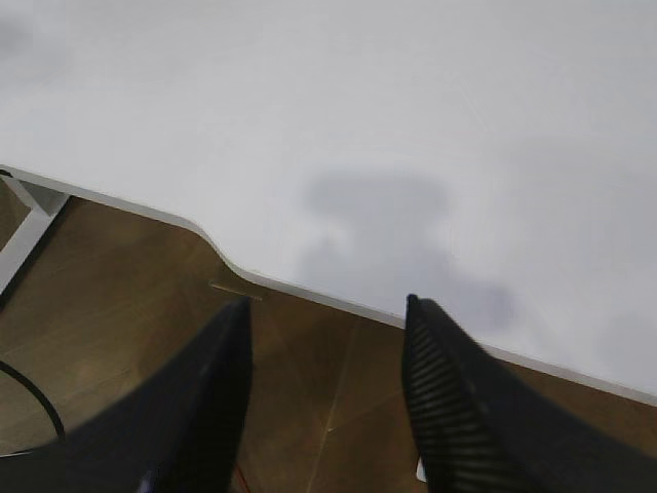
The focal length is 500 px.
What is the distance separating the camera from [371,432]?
119.8 centimetres

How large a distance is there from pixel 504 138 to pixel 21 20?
431 mm

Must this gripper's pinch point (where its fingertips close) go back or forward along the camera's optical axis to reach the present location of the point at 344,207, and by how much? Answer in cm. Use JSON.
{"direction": "forward", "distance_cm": 25.6}

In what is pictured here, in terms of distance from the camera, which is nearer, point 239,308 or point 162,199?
point 239,308

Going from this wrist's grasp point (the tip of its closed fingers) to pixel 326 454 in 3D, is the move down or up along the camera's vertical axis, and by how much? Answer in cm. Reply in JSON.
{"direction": "down", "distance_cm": 49.9}

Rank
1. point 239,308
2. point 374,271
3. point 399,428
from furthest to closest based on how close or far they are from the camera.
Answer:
point 399,428 → point 374,271 → point 239,308

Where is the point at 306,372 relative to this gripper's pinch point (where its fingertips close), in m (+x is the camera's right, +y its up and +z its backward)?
(-0.060, -0.336, -1.139)

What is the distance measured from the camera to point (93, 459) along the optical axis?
0.062m

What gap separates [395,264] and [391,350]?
985 millimetres

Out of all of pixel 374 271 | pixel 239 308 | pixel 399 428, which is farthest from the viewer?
pixel 399 428

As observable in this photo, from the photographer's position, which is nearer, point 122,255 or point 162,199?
point 162,199

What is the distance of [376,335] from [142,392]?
1.265 meters

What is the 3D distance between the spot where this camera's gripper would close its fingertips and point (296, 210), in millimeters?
257

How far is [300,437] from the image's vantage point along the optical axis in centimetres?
118.6

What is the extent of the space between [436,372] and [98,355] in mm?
1331

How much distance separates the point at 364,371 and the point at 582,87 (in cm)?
96.1

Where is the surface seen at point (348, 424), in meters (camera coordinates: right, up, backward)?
(0.042, -0.469, -1.205)

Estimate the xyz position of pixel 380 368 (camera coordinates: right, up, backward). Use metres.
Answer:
(0.124, -0.354, -1.272)

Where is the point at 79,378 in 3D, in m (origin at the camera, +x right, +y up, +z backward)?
(-0.604, -0.362, -1.220)

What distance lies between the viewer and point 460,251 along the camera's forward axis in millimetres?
365

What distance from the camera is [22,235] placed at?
137.9 centimetres

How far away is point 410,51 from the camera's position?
45.7 cm

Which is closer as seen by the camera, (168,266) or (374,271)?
(374,271)

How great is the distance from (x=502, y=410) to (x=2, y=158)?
413 mm

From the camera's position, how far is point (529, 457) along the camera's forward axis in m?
0.062

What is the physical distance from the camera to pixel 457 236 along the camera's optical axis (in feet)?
1.216

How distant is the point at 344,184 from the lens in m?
0.387
